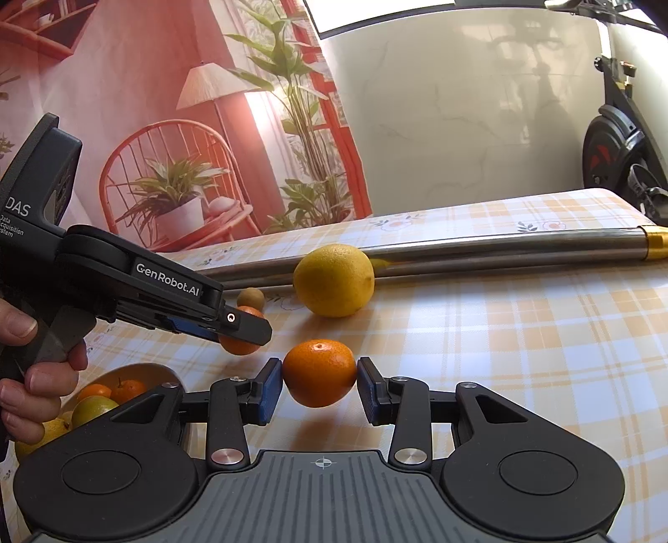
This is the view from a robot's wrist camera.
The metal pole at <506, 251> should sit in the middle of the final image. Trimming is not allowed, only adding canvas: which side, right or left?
Right
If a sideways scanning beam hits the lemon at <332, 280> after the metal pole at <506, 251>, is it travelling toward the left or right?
Left
